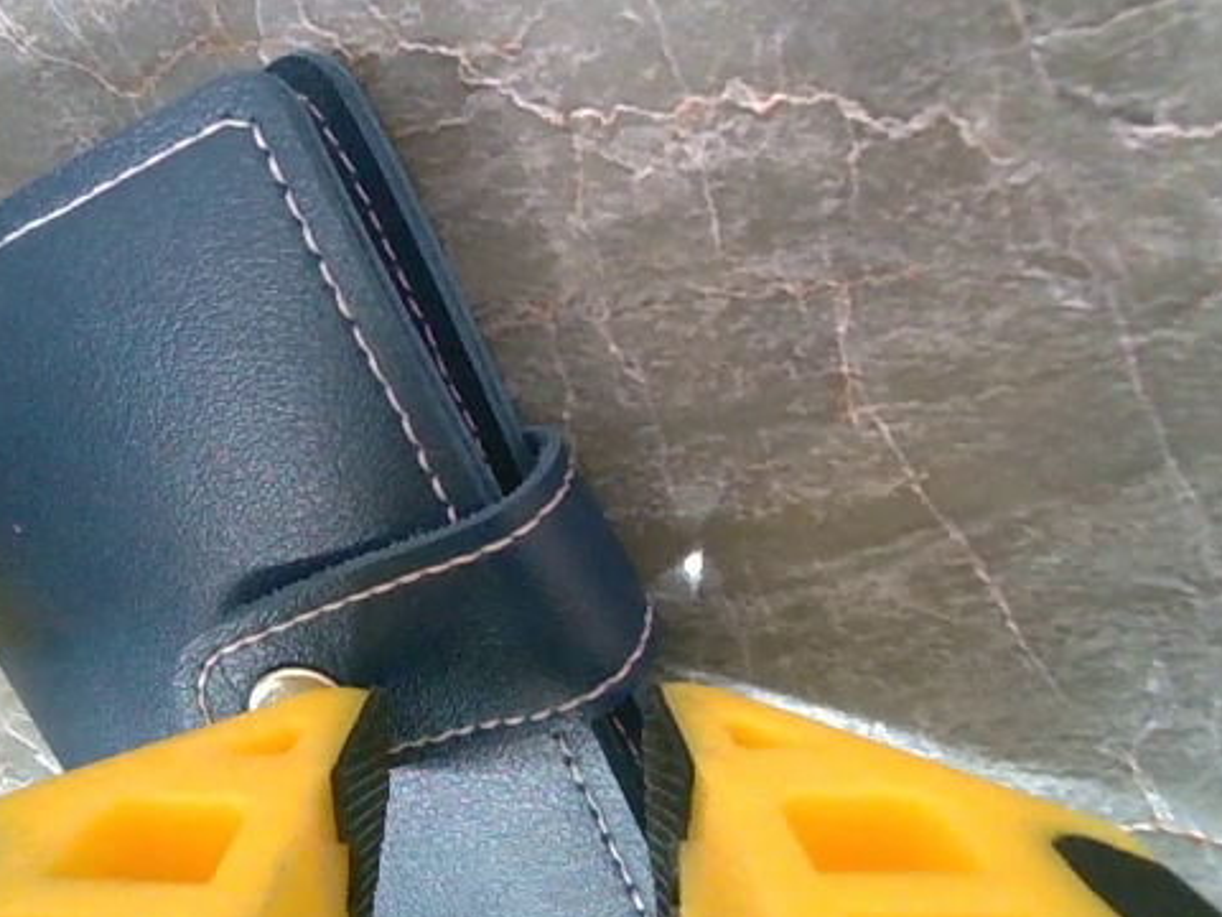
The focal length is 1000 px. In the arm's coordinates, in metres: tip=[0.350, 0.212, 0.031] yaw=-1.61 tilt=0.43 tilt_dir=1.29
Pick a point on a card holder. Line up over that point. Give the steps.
Card holder: pixel (148, 413)
Spot straight below the gripper: (515, 727)
Offset right in the image ≈ -0.033 m
Offset up in the image ≈ 0.030 m
Image right, in the arm's axes = (cos(yaw), sin(yaw)) = (cos(-1.61), sin(-1.61)) = (-0.039, -0.999)
Image up, in the arm's axes = (-sin(yaw), cos(yaw)) = (0.999, -0.039)
Move = offset right × image right + offset up × image up = -0.033 × (-0.039, -0.999) + 0.030 × (0.999, -0.039) = (0.031, 0.032) m
New position = tip + move = (0.350, 0.212) + (0.031, 0.032) = (0.381, 0.244) m
Distance to move = √(0.031² + 0.032²) = 0.045 m
Already lined up (within 0.02 m)? 0.045 ≥ 0.02, so no
